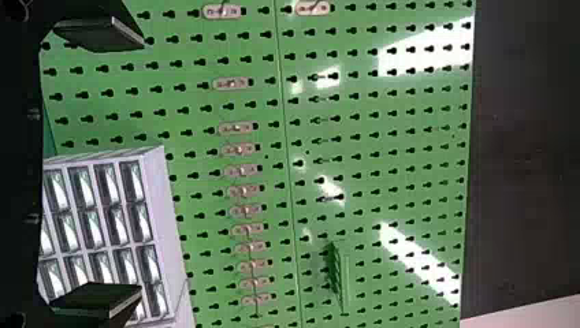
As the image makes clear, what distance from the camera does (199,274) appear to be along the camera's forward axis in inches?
28.65

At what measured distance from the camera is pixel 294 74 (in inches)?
26.36

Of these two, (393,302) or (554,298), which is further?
(554,298)

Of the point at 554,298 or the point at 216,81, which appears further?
the point at 554,298

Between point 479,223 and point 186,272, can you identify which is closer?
point 186,272

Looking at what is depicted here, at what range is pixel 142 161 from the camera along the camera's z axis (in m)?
0.512

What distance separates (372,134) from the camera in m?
0.751

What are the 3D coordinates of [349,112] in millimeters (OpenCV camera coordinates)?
(148, -128, 710)

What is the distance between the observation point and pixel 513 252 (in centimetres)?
97.1

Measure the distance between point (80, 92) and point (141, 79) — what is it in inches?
4.91

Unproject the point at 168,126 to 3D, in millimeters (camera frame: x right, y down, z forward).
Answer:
(-261, -87, 648)

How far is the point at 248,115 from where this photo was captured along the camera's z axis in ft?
2.205

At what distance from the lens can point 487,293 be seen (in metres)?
0.991

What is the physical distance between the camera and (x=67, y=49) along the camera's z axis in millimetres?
585

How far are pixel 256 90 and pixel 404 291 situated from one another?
690mm

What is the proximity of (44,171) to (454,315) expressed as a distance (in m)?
1.093

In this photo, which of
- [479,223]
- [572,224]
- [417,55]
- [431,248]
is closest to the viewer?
[417,55]

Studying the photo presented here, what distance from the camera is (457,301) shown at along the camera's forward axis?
0.880 m

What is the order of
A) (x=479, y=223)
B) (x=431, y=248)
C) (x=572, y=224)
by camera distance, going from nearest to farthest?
(x=431, y=248) < (x=479, y=223) < (x=572, y=224)

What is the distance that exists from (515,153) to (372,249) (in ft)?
1.769

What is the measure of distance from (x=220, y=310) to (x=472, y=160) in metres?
0.827

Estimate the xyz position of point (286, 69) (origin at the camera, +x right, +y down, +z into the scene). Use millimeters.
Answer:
(-3, -219, 665)

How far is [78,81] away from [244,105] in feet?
1.113
